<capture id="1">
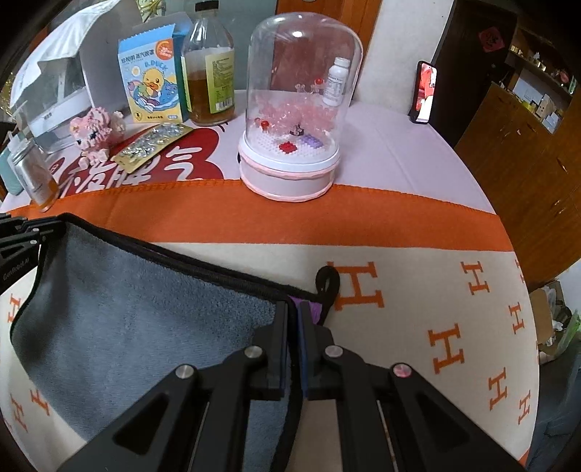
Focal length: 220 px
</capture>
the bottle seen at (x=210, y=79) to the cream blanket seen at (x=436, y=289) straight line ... 367 millimetres
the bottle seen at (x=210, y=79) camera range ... 213 millimetres
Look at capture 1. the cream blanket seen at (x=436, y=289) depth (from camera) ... 190 millimetres
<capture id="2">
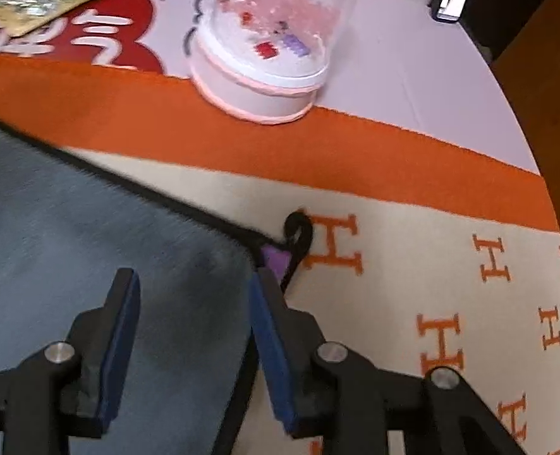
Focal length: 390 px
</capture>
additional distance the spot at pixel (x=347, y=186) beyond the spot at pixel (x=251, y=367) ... 91 millimetres
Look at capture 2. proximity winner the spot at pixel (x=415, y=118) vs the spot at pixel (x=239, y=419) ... The spot at pixel (x=239, y=419)
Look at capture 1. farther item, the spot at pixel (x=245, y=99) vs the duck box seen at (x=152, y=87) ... The spot at pixel (x=245, y=99)
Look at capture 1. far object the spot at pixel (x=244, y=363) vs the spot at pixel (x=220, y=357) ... The spot at pixel (x=220, y=357)
